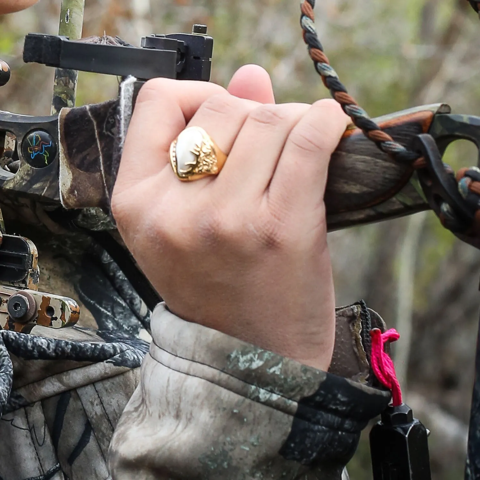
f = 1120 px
1. How far apart, point to point, are the gold ring located at (195, 155) and the surface at (181, 404) in cm? A rough figure will do. Don't use digits.
nine centimetres
2. From this vantage point, how far off is the metal screw located at (21, 306) in cm? A rough figure will do. Don't use digits.
forty-nine centimetres
3. how far between the pink yarn tassel located at (385, 363) and the metal screw located at (21, 306)
Give it in cm. A rough figure will do. Don't use digits.
sixteen centimetres
